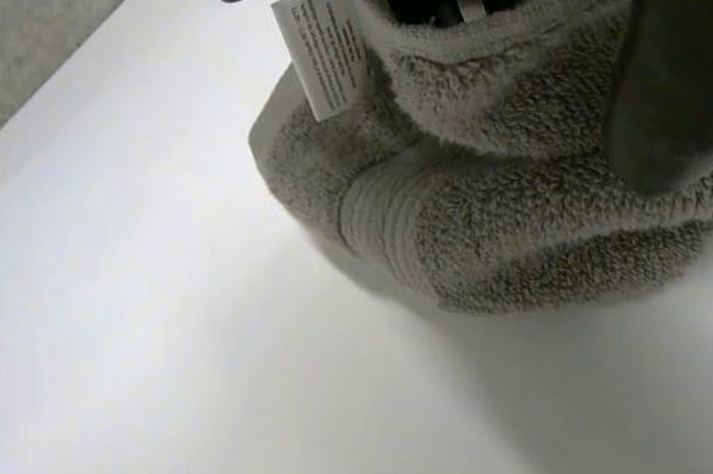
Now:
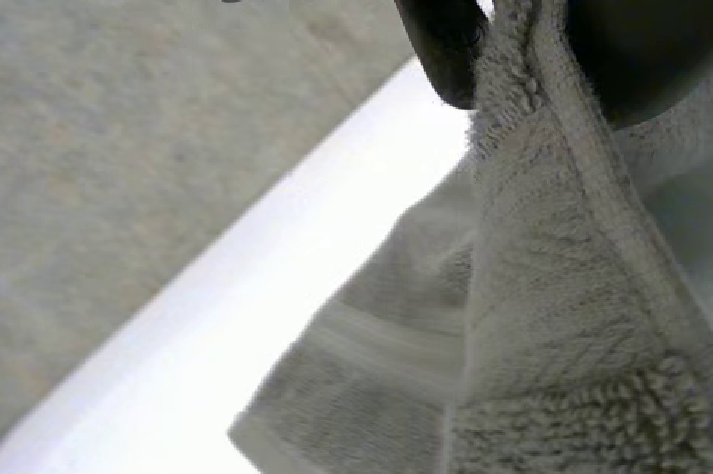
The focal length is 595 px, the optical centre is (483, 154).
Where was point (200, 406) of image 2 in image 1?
[61, 239]
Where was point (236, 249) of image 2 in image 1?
[90, 70]
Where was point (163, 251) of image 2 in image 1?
[0, 75]
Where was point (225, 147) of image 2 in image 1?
out of view
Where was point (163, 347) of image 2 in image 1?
[16, 181]
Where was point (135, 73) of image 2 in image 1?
out of view
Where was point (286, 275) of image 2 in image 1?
[148, 93]
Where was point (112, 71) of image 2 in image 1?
out of view
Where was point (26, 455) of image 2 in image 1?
out of view
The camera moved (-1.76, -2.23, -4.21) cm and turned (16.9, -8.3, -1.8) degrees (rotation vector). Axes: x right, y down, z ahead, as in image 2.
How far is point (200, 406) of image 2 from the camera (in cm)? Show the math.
Same point in image 1: (61, 239)
Lens distortion: small
With the camera's turn undone = (61, 239) rotated by (-16.9, 8.3, 1.8) degrees = (146, 403)
Disparity in x = 146 - 200 = -54 px
Pixels from centre = 146 - 483 = -337 px
Depth = (focal length * move right - pixels from centre * move ahead) / disparity = (595 * (-1.76) - (-337) * (-4.21)) / (-54) = (-1047.2 - 1418.77) / (-54) = -2465.97 / (-54) = 45.7 cm
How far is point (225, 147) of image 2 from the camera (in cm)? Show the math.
Same point in image 1: out of view, so can't triangulate
Depth by eye ≈ 71.8 cm
